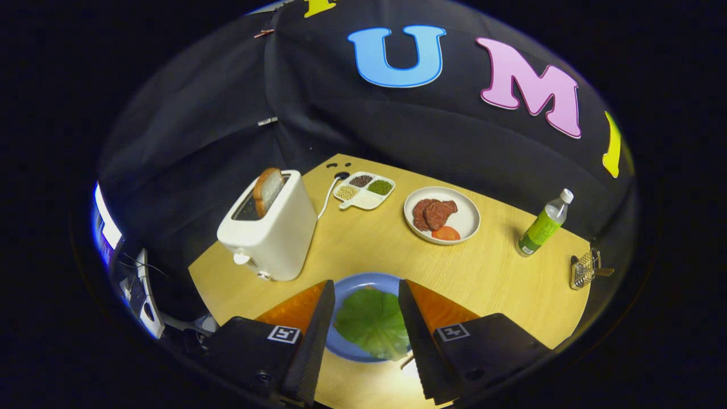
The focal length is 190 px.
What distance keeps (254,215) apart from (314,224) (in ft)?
0.56

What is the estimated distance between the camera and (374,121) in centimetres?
60.7

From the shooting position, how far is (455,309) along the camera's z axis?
91 millimetres

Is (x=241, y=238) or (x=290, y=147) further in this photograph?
(x=290, y=147)

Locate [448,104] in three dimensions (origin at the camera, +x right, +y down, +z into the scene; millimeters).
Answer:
(233, -360, 421)

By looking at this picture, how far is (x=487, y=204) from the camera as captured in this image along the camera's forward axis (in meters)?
0.48

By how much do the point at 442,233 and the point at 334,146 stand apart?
654mm

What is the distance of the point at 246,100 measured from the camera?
595mm

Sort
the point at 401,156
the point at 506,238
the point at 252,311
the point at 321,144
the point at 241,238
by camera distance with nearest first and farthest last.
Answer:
the point at 241,238
the point at 252,311
the point at 506,238
the point at 401,156
the point at 321,144

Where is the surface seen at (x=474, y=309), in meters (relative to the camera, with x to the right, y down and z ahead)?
(0.202, 0.213, 0.266)

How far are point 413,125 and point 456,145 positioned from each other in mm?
157

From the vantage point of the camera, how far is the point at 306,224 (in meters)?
0.39

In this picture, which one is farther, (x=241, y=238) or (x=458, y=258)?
(x=458, y=258)

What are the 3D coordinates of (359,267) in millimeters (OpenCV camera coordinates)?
(-18, 131, 368)

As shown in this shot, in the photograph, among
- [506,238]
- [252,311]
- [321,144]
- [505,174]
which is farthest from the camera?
[321,144]

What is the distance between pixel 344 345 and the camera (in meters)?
0.23

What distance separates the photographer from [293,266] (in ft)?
1.08

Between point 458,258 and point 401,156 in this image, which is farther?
point 401,156

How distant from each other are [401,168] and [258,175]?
2.412 feet

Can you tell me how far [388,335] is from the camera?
0.24 metres

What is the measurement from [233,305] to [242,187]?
73.5 cm

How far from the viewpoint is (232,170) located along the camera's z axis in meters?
0.72

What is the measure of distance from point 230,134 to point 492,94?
1.04m
